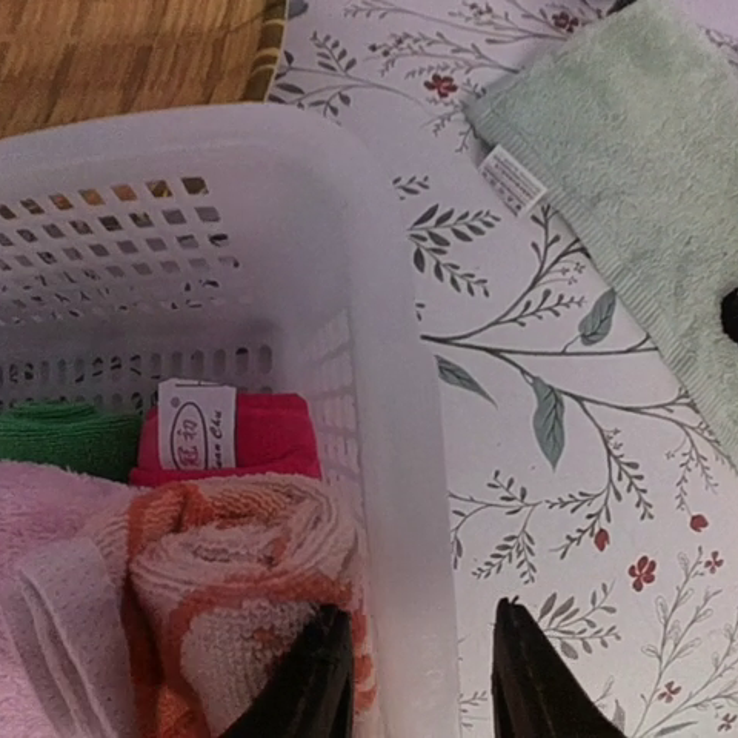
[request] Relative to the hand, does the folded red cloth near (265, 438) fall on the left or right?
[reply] Left
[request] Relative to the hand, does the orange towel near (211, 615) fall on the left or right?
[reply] Left
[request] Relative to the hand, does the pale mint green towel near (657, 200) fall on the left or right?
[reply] Right
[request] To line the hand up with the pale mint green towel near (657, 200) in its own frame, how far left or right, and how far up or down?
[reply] Right by 12 cm, then up by 6 cm
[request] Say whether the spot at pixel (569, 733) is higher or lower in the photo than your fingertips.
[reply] Lower
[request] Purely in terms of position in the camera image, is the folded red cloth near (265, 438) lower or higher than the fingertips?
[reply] Higher
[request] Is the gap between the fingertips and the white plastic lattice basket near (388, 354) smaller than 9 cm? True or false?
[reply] True
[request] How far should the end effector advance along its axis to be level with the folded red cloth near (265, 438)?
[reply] 6 cm
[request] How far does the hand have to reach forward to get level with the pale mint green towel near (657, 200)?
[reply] 19 cm
